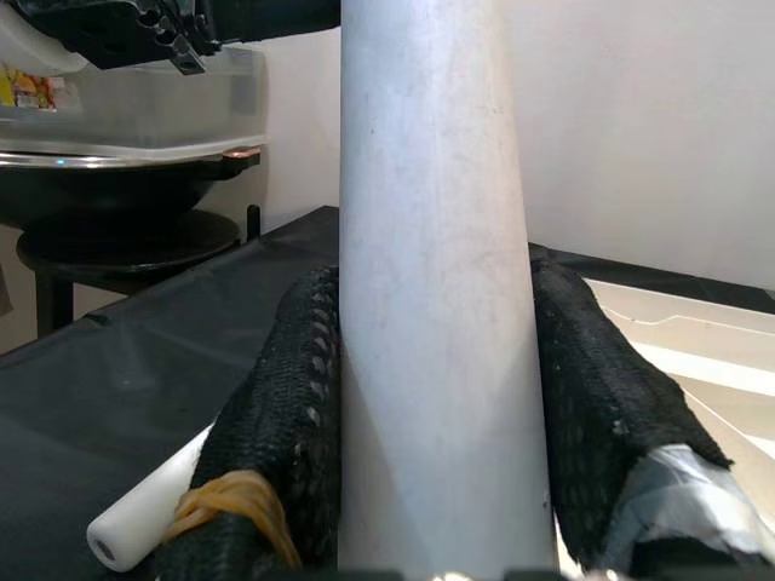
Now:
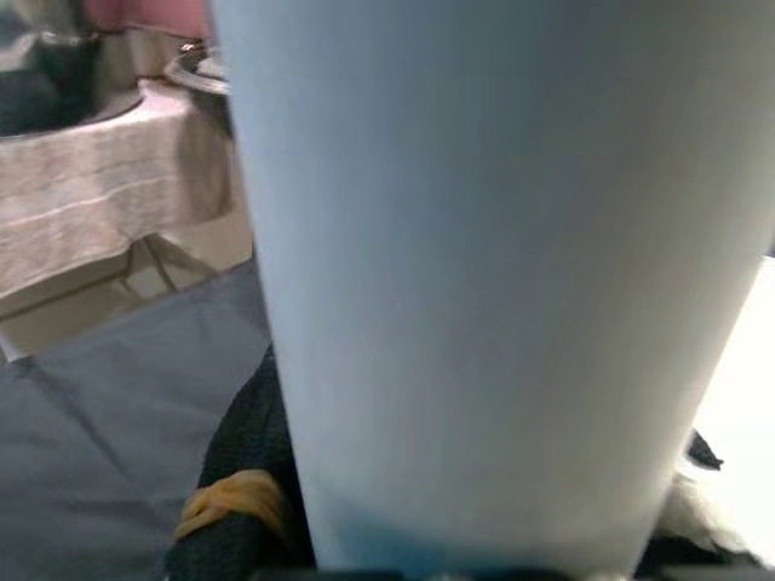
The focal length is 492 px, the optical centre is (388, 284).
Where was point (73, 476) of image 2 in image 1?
out of view
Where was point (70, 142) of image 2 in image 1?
out of view
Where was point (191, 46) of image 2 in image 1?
out of view
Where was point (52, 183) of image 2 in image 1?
out of view
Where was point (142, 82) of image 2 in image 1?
out of view
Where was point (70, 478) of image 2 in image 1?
out of view
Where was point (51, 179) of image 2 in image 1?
out of view
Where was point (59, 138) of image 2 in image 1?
out of view
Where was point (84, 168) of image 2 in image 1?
out of view
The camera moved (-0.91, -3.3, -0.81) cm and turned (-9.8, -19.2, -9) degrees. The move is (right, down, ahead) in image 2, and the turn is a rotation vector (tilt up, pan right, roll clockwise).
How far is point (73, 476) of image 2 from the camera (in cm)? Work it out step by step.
Match in image 1: out of view, so can't triangulate
Depth by eye ≈ 23.8 cm
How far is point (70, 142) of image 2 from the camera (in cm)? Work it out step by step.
Match in image 1: out of view, so can't triangulate
Depth by eye ≈ 56.9 cm
